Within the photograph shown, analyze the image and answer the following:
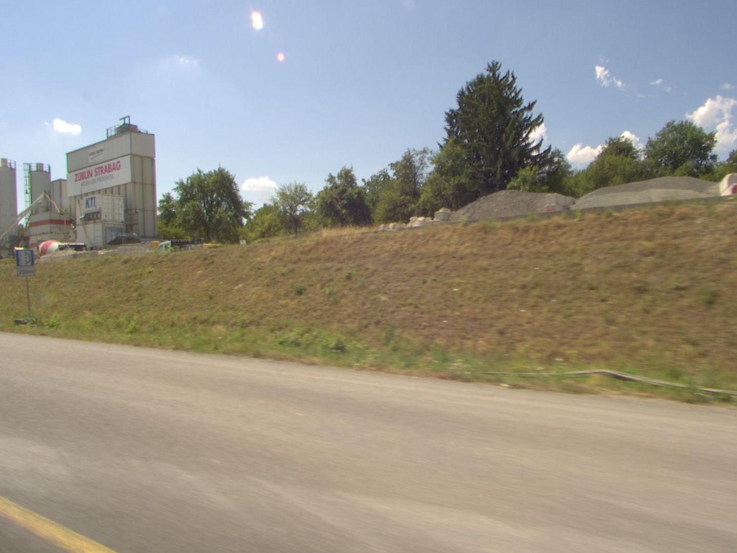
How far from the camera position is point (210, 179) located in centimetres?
7045

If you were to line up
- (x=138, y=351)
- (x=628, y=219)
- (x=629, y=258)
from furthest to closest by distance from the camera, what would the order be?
(x=628, y=219), (x=629, y=258), (x=138, y=351)

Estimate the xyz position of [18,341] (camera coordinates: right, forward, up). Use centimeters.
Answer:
(-878, 1285, -158)

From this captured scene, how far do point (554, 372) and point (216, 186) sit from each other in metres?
65.1

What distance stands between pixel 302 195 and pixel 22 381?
57.1 metres

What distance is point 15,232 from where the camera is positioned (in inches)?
3120

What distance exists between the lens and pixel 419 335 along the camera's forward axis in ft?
39.7

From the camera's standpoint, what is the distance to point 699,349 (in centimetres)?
911

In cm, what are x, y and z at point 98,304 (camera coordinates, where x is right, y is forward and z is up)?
(-1084, 2049, -110)

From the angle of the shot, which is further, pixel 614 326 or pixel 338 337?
pixel 338 337

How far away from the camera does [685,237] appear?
40.2 ft

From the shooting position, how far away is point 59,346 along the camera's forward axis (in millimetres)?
12021

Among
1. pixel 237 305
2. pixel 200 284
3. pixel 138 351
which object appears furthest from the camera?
pixel 200 284

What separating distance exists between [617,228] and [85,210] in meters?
59.5

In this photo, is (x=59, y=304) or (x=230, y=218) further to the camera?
(x=230, y=218)

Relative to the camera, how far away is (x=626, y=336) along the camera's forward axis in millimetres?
9972

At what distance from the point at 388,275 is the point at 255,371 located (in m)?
7.09

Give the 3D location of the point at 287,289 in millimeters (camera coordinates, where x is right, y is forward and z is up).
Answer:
(-2629, 16459, -411)

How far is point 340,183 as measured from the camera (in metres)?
68.1

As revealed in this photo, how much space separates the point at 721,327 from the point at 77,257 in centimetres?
2853

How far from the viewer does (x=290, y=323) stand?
569 inches

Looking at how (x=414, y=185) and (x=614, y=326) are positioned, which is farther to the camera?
(x=414, y=185)

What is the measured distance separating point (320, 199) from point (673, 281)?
202 ft
